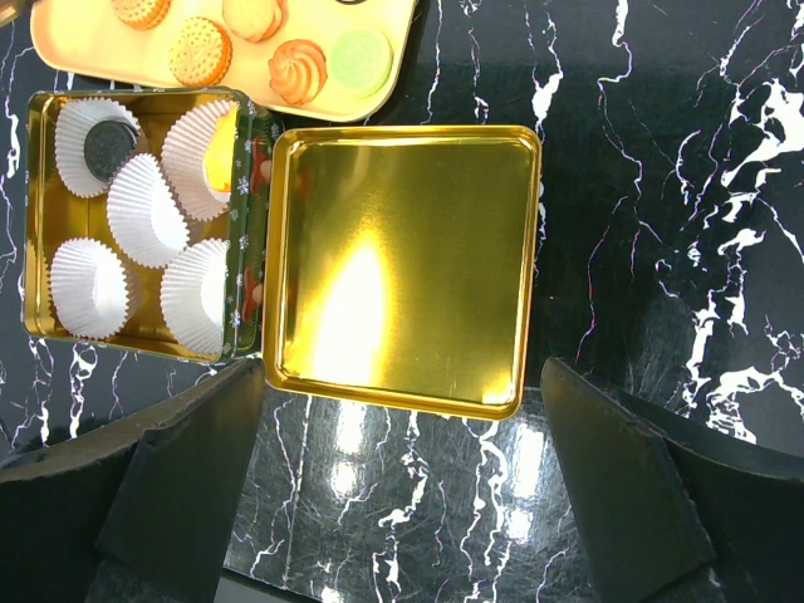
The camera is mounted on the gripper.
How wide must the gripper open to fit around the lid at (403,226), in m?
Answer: 0.172 meters
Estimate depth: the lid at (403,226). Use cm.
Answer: 31.8 centimeters
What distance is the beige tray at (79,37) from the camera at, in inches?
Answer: 15.0 inches
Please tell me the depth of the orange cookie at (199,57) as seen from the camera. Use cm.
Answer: 33.8 centimeters
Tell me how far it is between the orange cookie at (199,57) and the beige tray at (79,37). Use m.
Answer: 0.125 meters
